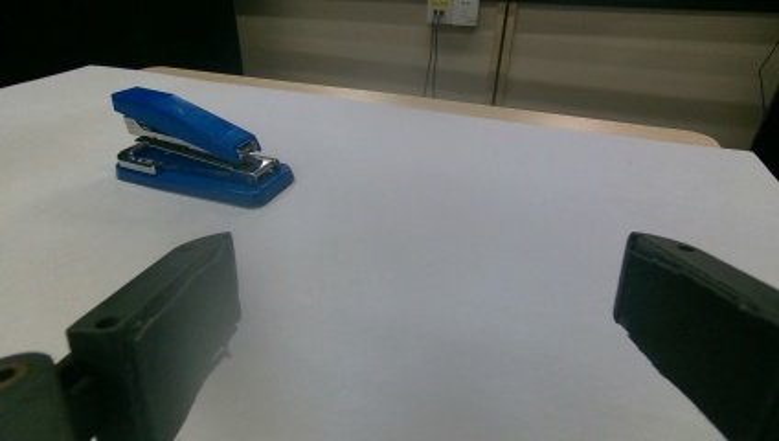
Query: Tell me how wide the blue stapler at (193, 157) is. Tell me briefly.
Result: Side to side, the width of the blue stapler at (193, 157) is about 2 in.
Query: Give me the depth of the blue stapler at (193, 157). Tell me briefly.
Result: Measured from the camera, the blue stapler at (193, 157) is 11 in away.
